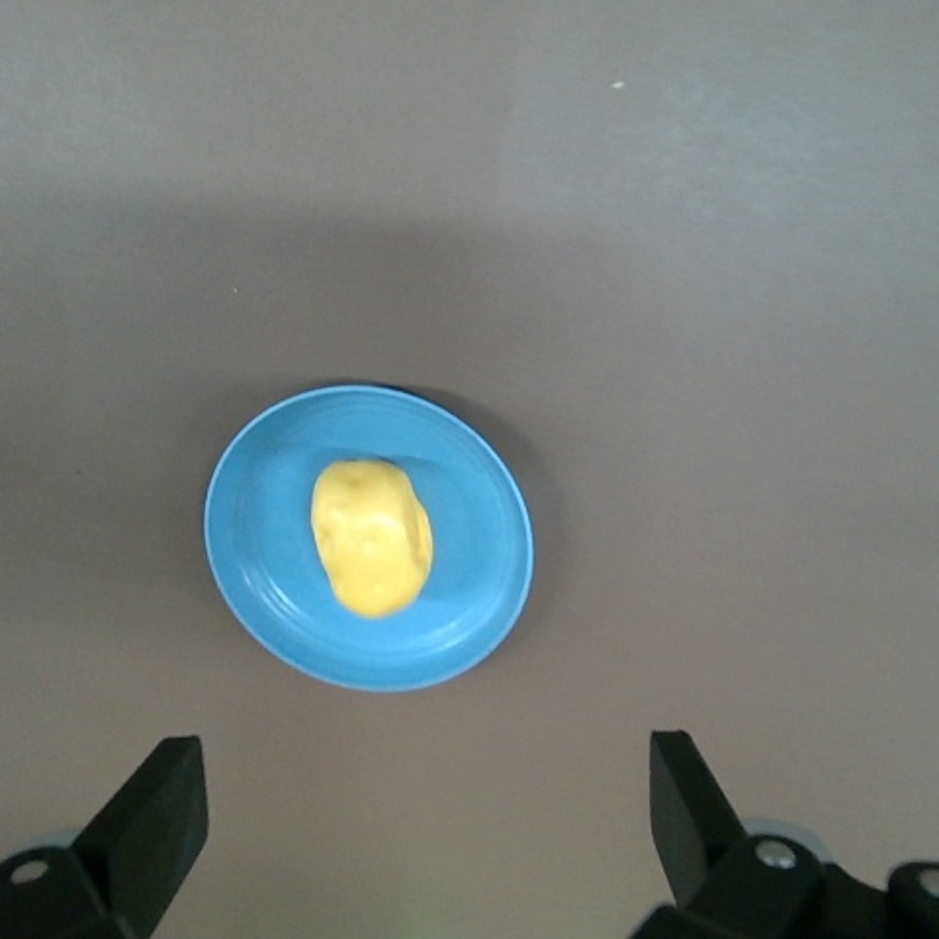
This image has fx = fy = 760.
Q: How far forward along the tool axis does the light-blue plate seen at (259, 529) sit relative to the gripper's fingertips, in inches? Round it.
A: 12
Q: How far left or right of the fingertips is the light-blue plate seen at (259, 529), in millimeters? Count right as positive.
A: -121
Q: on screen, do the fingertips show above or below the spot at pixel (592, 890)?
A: above
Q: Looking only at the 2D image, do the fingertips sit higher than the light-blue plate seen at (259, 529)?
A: no
